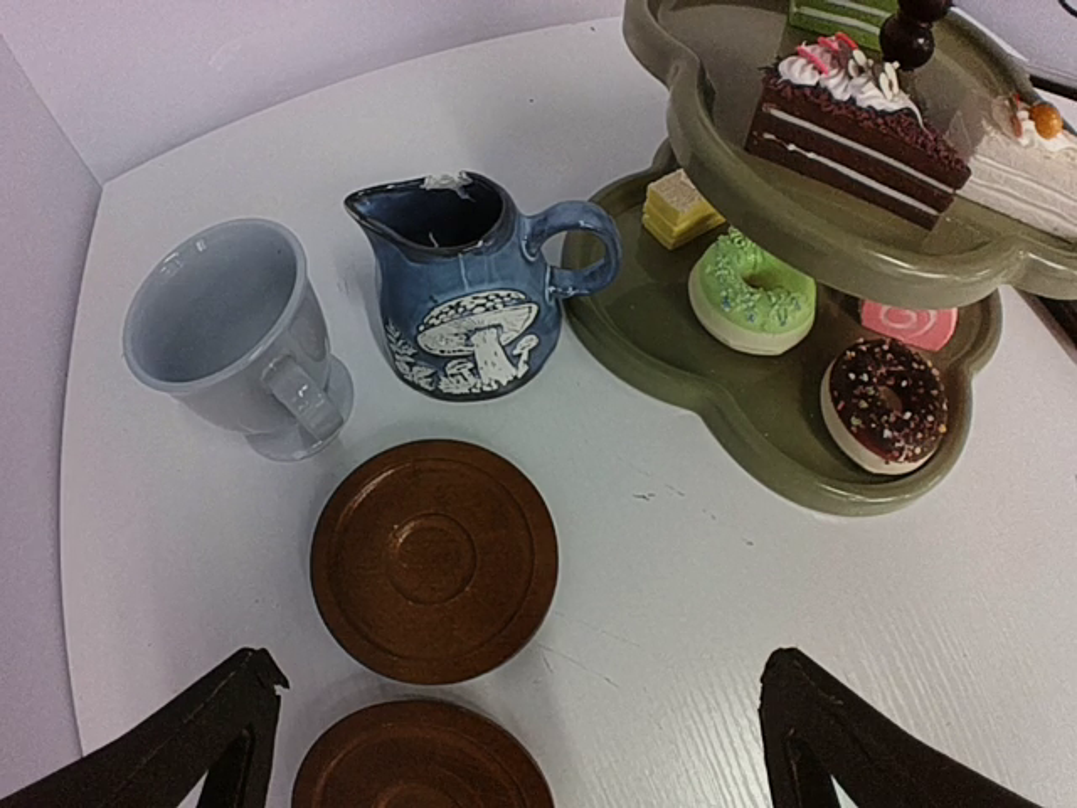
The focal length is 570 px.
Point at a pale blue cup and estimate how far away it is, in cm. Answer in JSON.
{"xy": [228, 329], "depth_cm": 24.2}
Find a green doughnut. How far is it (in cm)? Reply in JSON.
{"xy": [753, 292], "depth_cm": 25.6}
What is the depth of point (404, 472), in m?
0.25
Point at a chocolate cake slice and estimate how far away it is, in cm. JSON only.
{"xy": [850, 127], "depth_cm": 14.2}
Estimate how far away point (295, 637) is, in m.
0.23
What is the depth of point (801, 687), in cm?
7.8
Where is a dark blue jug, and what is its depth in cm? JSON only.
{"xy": [463, 295], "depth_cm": 23.1}
